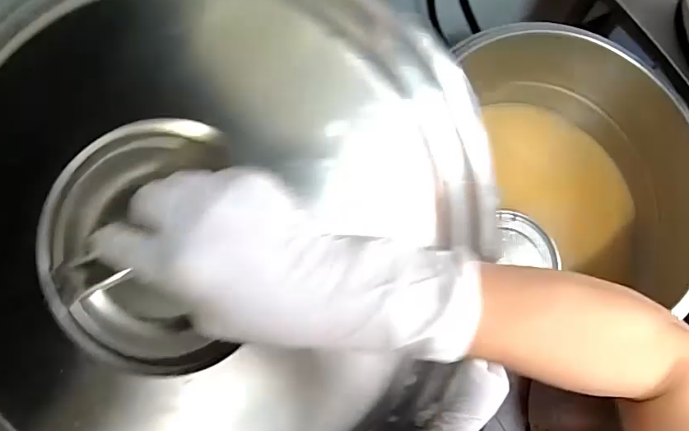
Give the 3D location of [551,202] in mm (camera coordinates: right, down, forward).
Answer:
(340, -30, 790)

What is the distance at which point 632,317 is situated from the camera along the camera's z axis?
24.0cm

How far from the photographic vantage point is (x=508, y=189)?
83.7cm

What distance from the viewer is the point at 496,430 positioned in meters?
1.281

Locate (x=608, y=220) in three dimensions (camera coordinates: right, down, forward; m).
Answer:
(0.424, -0.006, 0.743)

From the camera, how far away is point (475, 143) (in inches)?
13.10

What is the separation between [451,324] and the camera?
9.38 inches

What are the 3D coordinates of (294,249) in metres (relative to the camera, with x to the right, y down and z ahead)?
(-0.024, 0.016, 0.242)

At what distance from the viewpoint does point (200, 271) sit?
21.6 centimetres

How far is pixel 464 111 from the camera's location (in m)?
0.334

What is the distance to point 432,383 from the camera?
31.9cm

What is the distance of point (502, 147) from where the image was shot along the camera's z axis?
0.852 metres
